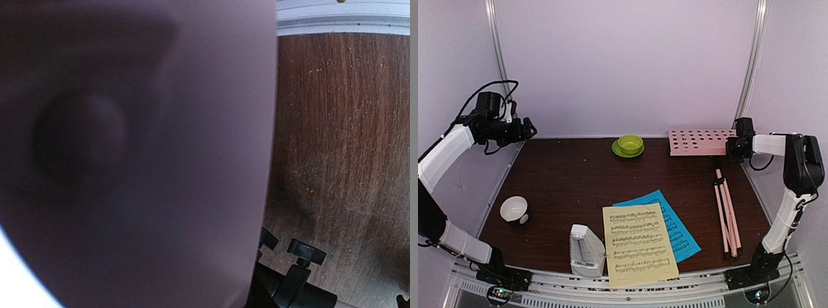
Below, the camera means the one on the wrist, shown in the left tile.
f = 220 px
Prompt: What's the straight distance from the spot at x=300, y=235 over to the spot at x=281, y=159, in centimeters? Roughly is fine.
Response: ~7 cm

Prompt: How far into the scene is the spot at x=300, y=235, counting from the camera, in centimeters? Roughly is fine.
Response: ~17 cm

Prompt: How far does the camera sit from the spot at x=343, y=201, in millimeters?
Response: ~136 mm

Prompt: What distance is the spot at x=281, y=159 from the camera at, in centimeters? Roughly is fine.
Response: ~17 cm

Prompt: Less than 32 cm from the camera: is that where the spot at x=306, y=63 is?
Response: yes

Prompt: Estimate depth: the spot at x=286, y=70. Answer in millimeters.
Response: ~144 mm

